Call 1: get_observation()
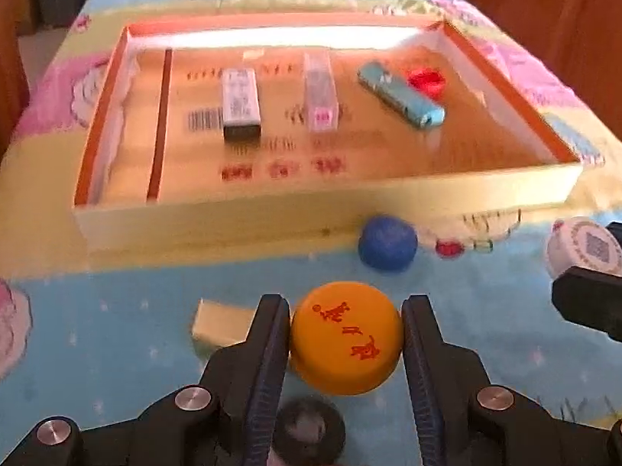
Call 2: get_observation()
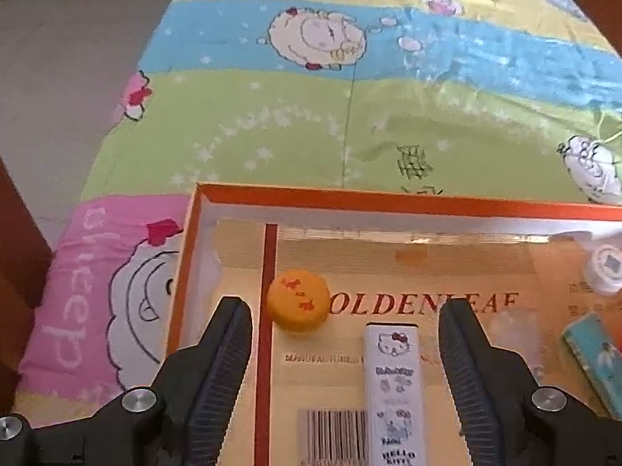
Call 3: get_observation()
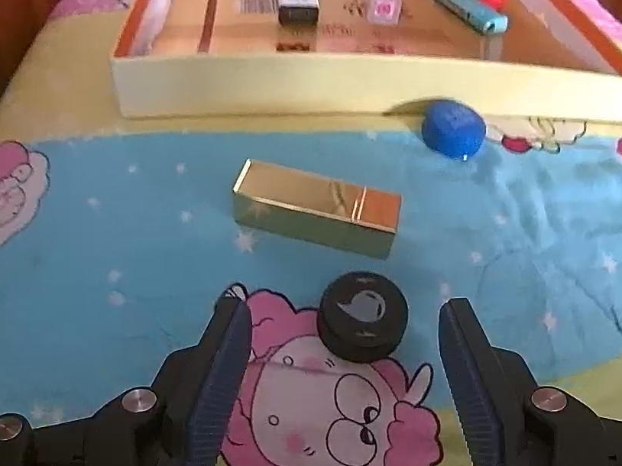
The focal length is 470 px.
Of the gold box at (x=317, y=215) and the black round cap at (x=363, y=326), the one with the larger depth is the gold box.
